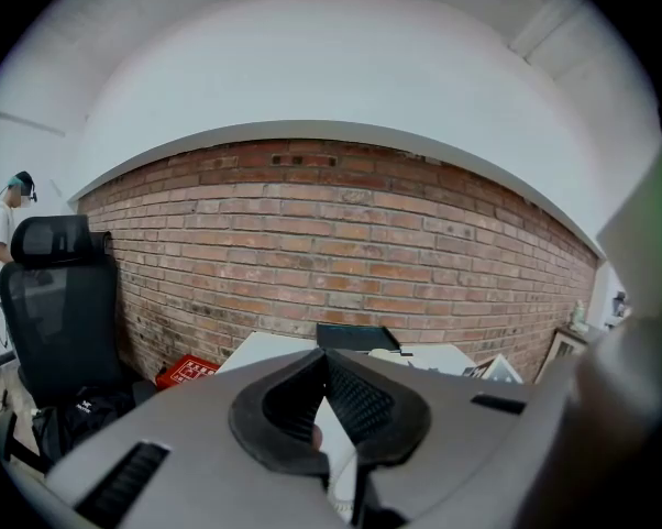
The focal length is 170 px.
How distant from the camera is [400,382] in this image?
0.064 m

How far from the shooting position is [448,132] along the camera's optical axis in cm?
36.7

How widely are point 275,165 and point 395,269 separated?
552 mm

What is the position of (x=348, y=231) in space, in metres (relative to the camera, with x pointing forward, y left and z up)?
(0.536, -0.056, 0.108)

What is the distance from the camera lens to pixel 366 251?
21.30 inches

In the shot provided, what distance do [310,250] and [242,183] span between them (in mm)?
355

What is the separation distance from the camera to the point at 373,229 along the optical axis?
1.754 ft

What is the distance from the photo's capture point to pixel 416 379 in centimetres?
6.5

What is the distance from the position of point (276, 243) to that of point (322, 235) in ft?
0.520

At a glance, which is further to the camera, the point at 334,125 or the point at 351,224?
the point at 351,224

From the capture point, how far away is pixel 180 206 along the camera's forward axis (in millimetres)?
528

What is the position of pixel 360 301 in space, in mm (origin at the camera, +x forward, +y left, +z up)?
(557, -100, -128)

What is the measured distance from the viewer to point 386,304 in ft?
1.826

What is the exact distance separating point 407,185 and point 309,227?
0.368 metres

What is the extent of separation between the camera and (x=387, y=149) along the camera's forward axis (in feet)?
1.653

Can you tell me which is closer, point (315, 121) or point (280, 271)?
point (315, 121)

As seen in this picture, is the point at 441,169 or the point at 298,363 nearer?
the point at 298,363
